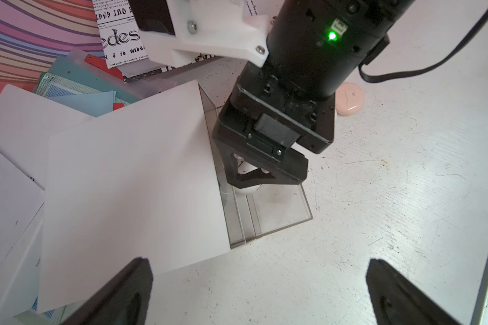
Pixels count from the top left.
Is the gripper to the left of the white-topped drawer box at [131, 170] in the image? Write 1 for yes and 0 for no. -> 0
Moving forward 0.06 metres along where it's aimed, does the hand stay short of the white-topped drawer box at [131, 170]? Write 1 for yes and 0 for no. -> 1
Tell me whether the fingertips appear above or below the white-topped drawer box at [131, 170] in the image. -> below
